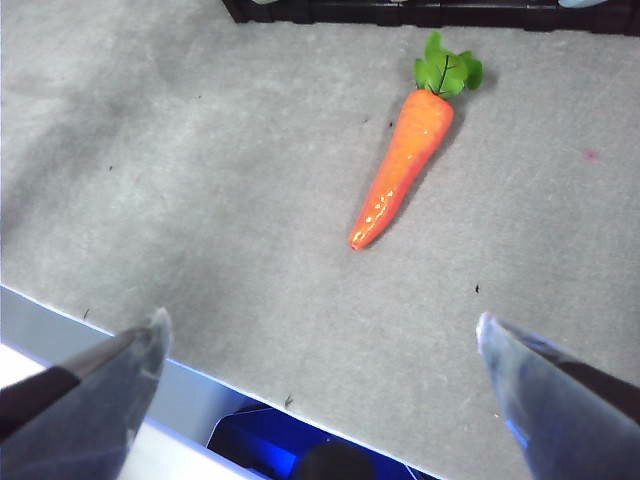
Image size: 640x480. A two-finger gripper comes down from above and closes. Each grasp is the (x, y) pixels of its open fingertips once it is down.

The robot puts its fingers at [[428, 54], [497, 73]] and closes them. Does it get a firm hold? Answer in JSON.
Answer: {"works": false, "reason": "off_balance"}

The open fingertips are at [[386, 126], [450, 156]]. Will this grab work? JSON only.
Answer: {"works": true}

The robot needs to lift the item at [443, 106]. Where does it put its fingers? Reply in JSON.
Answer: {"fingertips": [[380, 145], [438, 172]]}

